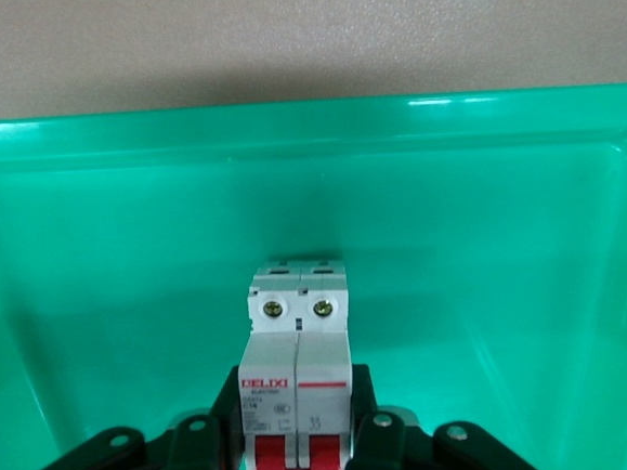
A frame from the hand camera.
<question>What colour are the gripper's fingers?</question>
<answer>Black</answer>
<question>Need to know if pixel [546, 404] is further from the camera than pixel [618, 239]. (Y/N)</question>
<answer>Y.</answer>
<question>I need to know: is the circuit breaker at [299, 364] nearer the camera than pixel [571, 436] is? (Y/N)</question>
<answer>Y.</answer>
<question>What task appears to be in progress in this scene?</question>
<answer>Handling a circuit breaker with a gripper</answer>
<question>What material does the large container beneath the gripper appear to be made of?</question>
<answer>Smooth, glossy plastic</answer>
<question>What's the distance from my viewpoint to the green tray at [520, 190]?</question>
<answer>About 171 mm.</answer>
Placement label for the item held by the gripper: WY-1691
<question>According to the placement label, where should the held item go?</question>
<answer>The held item should go to WY-1691.</answer>
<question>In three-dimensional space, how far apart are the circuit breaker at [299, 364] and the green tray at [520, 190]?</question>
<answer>About 115 mm.</answer>
